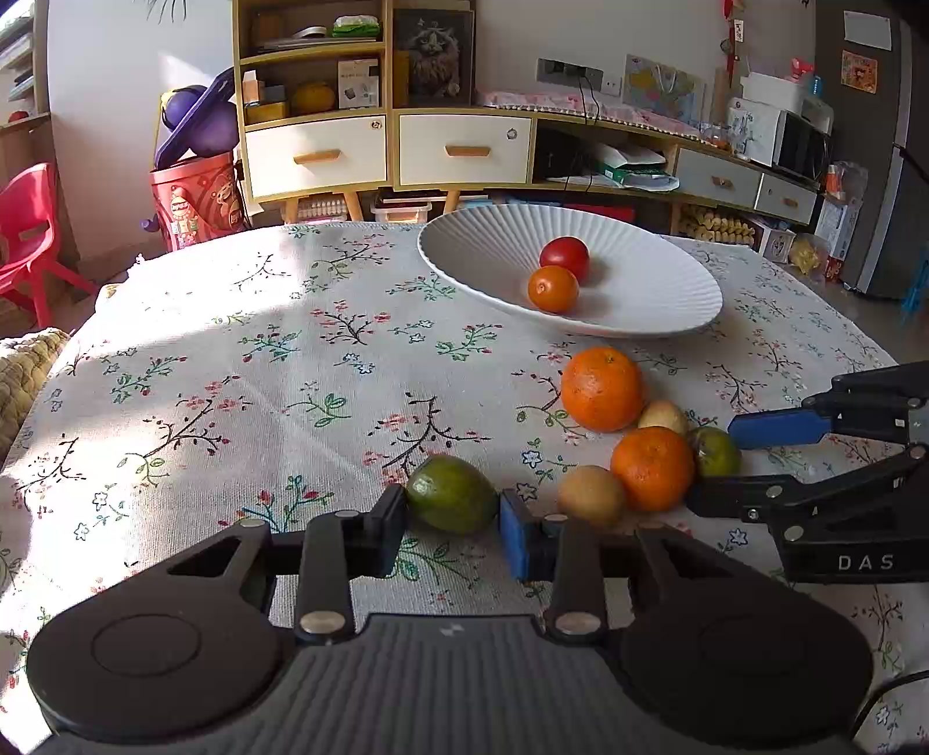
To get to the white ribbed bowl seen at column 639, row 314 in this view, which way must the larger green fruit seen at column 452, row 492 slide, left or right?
right
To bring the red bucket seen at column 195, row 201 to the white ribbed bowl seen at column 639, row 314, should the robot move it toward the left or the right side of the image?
right
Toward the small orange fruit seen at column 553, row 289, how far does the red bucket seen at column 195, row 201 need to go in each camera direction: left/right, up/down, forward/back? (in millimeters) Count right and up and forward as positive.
[740, -451, -653]
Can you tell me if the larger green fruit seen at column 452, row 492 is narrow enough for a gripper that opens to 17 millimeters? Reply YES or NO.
NO.
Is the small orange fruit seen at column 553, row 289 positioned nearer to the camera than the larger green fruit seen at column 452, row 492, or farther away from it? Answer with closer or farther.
farther
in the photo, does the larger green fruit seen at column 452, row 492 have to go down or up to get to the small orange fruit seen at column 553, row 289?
up
